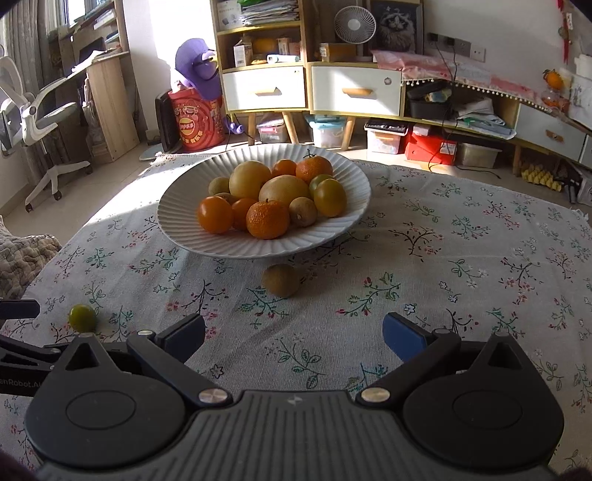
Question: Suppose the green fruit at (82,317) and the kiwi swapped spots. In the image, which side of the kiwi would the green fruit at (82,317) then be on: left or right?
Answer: right

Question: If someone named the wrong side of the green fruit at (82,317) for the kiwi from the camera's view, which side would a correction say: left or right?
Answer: right

